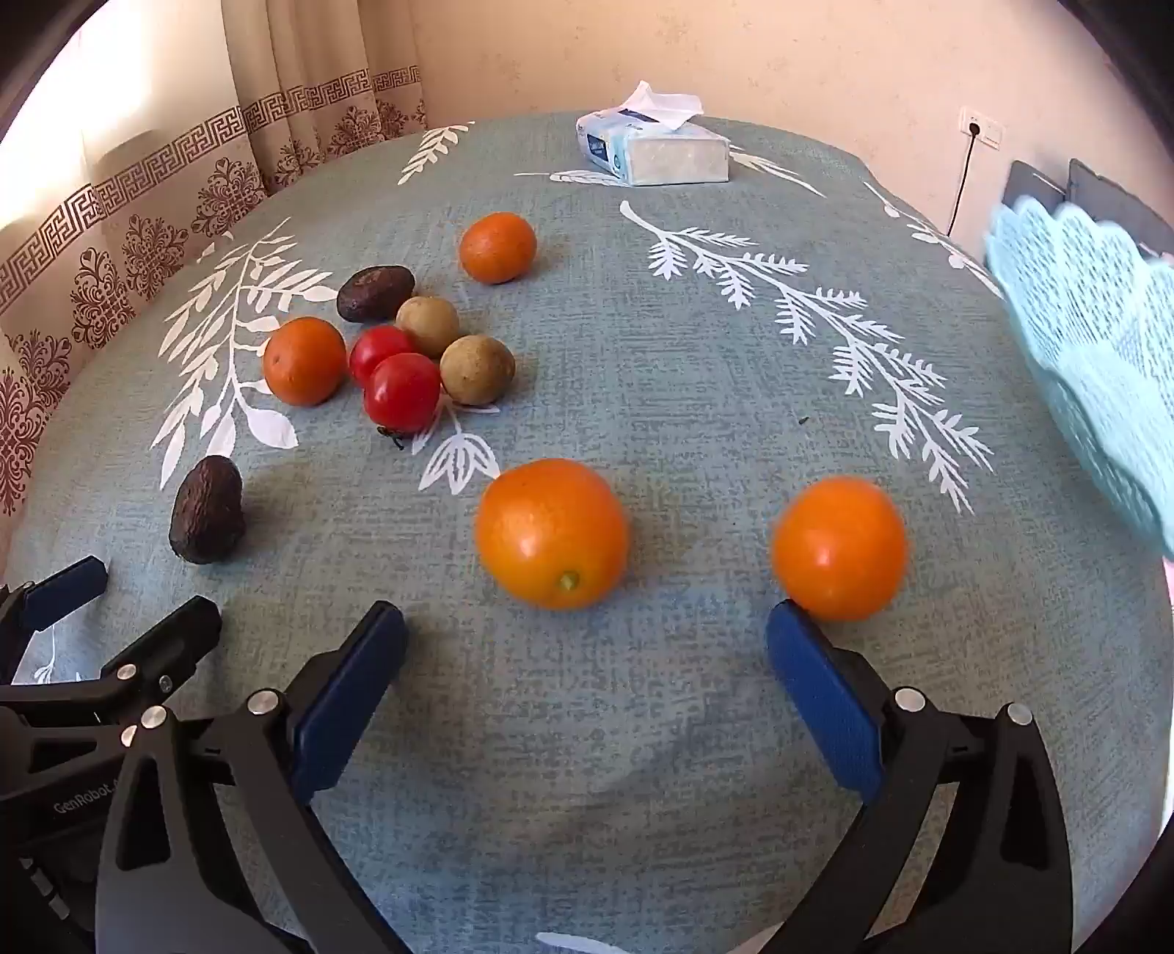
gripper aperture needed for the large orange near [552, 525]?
Around 36 millimeters across.

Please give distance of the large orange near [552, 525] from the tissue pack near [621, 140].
They're about 315 millimeters apart.

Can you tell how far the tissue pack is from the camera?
About 266 millimeters from the camera.

